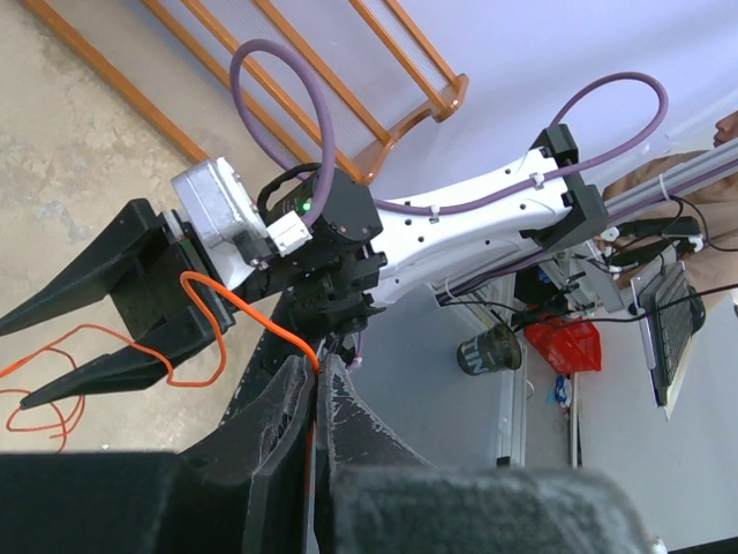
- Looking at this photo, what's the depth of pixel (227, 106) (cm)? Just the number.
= 76.5
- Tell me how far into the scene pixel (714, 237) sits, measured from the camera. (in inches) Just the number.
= 55.3
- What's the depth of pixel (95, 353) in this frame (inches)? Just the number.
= 19.3
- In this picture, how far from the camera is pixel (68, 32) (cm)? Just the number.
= 59.1
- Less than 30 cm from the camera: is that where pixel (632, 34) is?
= no
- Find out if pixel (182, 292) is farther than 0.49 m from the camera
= no
